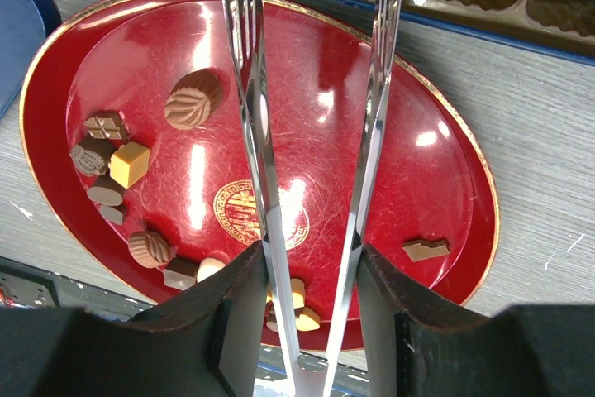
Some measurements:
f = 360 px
In the pointing direction, the distance still to close between the jaws and the red plate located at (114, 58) is 4.0 inches.
The lateral move that lines the hand up with the red plate is 4.2 inches to the left.
